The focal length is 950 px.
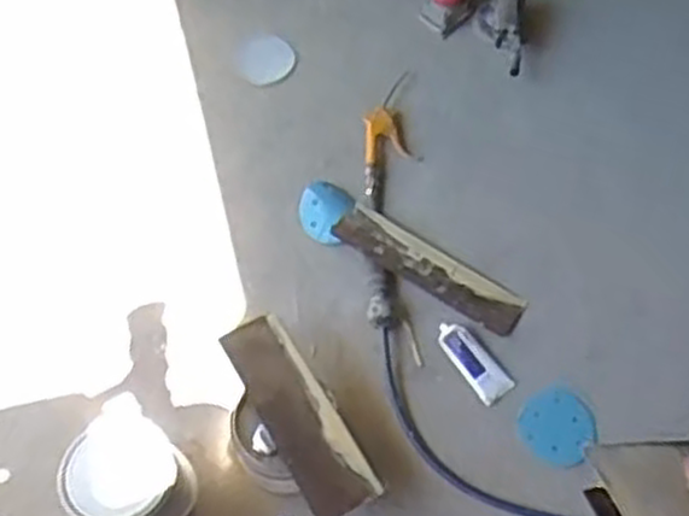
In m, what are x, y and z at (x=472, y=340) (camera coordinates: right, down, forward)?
(0.199, 0.129, 1.471)

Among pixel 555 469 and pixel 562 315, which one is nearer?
pixel 555 469

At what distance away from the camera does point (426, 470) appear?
1.381m

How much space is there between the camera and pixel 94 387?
4.826 ft

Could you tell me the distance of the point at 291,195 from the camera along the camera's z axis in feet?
5.466

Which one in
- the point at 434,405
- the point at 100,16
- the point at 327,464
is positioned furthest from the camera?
the point at 100,16

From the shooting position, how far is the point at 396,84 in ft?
5.763

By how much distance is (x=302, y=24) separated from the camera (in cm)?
173.2

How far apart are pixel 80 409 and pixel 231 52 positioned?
66.8 centimetres

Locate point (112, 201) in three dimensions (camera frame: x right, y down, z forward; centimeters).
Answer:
(-38.2, -9.3, 158.4)

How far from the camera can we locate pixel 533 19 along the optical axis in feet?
6.234

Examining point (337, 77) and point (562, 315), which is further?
point (337, 77)

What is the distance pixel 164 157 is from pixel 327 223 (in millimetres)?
309

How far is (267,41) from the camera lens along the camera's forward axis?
1.714m

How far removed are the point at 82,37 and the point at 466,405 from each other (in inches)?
34.23

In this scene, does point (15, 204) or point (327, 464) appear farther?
point (15, 204)

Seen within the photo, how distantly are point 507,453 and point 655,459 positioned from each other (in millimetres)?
973

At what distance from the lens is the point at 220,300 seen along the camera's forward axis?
1.491 meters

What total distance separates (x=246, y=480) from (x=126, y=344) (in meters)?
0.293

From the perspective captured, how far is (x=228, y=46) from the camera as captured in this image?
1.693 meters

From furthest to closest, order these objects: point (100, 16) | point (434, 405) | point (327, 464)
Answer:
point (100, 16) → point (434, 405) → point (327, 464)

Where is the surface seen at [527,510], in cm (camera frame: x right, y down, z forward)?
(26.3, 36.3, 135.4)

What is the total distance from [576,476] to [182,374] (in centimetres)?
60.0
